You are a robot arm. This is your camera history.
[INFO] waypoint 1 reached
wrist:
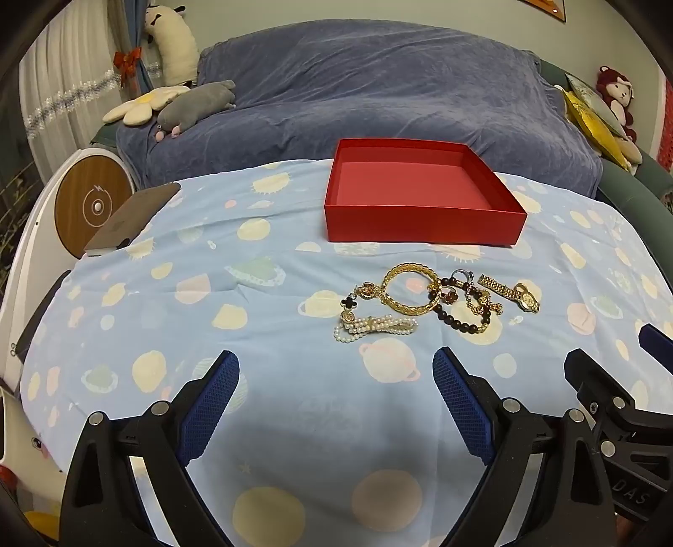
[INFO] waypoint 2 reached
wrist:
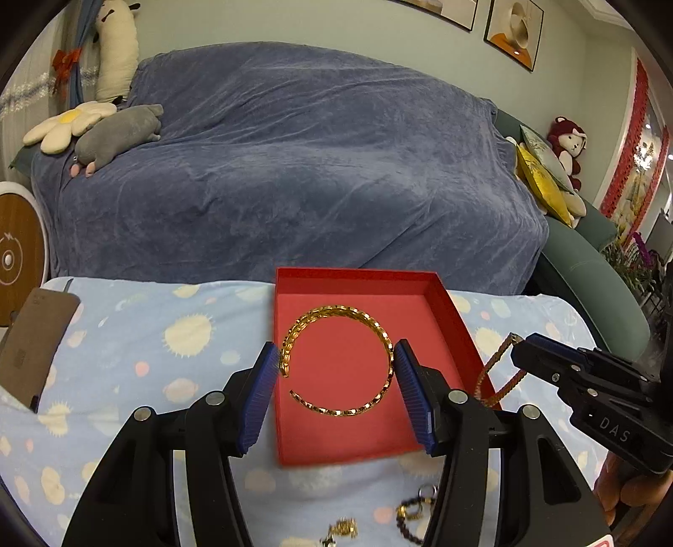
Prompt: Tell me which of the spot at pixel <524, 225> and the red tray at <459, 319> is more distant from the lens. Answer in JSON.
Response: {"result": "spot at pixel <524, 225>"}

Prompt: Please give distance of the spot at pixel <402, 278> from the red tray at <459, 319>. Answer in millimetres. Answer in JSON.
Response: {"result_mm": 104}

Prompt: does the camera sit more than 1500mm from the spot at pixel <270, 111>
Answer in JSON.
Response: {"result": false}

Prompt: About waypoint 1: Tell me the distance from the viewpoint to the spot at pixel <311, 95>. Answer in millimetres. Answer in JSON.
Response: {"result_mm": 962}

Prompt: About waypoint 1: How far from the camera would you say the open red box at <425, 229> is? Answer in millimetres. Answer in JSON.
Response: {"result_mm": 272}

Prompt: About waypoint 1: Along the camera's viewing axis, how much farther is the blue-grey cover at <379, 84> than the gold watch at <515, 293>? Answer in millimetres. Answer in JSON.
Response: {"result_mm": 689}

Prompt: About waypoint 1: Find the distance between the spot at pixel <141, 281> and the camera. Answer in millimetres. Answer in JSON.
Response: {"result_mm": 272}

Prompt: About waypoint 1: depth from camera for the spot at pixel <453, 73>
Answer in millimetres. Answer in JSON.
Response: {"result_mm": 863}

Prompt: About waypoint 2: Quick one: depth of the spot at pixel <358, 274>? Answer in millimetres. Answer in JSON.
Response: {"result_mm": 361}

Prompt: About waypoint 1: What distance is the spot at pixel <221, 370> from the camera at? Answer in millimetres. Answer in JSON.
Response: {"result_mm": 93}

